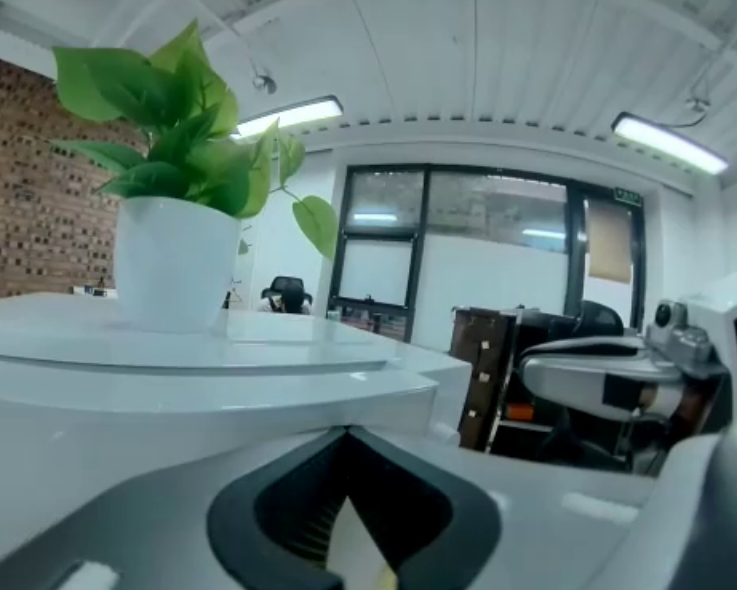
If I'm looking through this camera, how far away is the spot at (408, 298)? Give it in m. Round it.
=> 2.6
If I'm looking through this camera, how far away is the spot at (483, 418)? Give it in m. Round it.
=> 1.2
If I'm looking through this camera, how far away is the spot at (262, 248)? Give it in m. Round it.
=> 2.8
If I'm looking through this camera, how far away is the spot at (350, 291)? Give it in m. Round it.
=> 2.8
